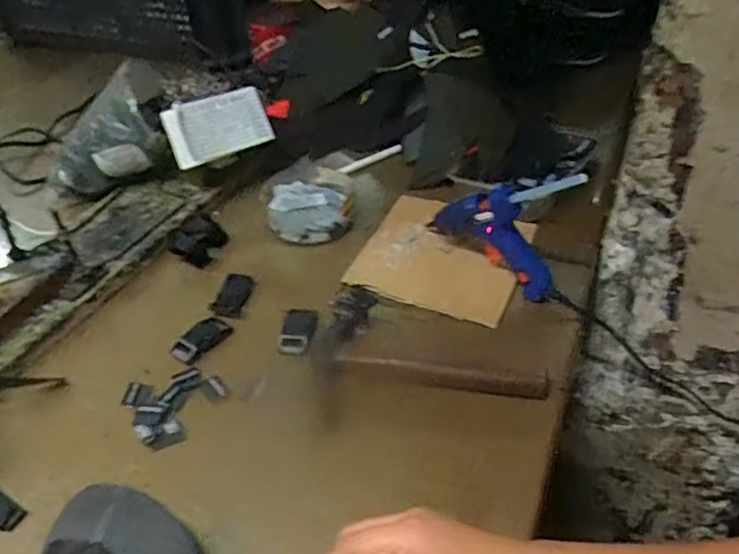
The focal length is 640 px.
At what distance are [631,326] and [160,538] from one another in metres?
0.468

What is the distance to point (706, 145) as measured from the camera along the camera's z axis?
47.2cm

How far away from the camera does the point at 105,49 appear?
1.143m

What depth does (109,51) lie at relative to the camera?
114.4 cm

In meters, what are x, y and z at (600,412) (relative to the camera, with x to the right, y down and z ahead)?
(0.244, 0.143, 0.678)

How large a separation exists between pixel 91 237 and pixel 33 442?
250 mm

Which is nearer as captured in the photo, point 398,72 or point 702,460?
point 702,460

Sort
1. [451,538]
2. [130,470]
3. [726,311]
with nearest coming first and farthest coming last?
[451,538]
[130,470]
[726,311]

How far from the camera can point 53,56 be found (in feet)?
3.929

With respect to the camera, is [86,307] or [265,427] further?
[86,307]

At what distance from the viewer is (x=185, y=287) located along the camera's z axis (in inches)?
24.49

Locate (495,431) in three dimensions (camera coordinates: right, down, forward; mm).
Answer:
(98, 120, 501)

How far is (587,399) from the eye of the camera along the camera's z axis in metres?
0.682

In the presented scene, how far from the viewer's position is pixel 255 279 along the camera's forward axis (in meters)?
0.632

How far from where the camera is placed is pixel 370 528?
37.2 centimetres

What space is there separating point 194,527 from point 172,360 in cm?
16.0

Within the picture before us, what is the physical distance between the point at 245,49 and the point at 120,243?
0.521 metres

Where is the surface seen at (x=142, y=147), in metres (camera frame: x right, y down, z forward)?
(-0.245, -0.139, 0.691)

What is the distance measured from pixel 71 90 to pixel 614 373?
1129 mm

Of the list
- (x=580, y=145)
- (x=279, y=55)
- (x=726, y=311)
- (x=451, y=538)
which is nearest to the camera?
(x=451, y=538)

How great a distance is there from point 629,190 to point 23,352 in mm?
541

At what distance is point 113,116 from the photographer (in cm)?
68.0

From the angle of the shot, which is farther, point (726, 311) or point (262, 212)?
point (262, 212)
